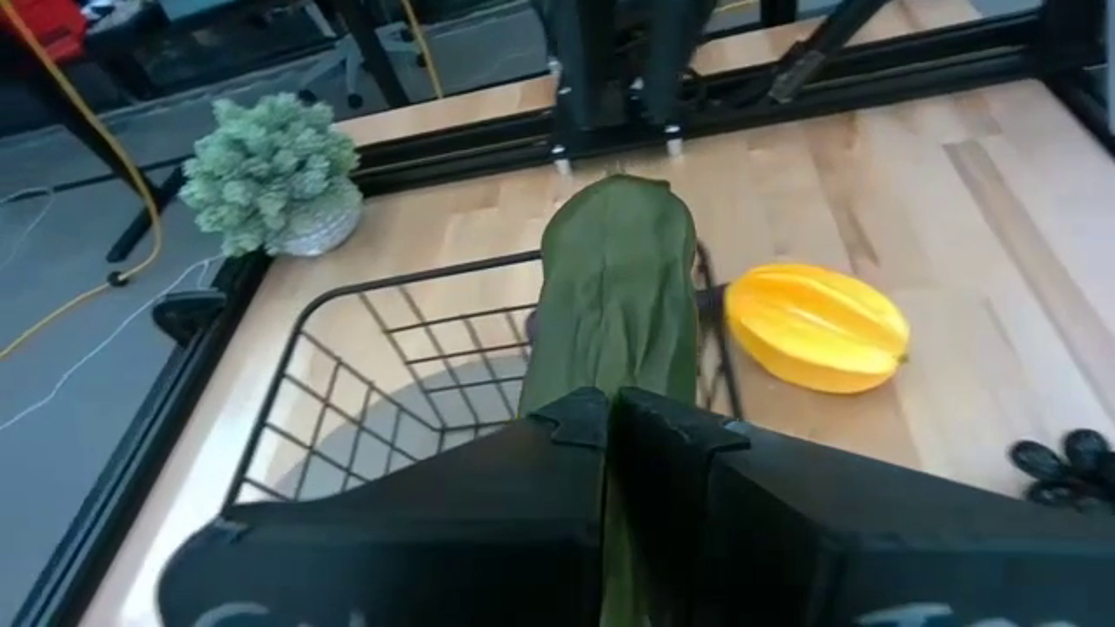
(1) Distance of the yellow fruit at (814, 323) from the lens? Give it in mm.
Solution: 318 mm from the camera.
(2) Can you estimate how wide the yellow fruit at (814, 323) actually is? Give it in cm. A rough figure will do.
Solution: roughly 7 cm
